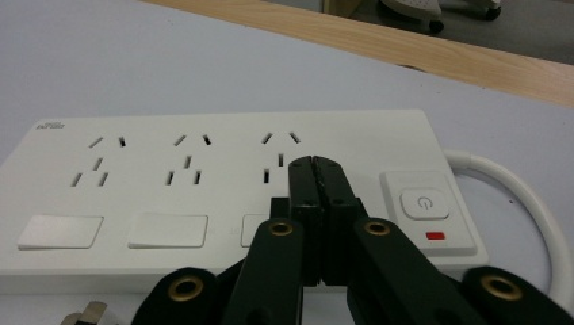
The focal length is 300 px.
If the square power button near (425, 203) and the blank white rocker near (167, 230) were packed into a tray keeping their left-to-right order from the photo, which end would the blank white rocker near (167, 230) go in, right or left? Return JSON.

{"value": "left"}

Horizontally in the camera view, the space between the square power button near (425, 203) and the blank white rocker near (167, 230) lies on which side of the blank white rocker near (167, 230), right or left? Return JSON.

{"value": "right"}

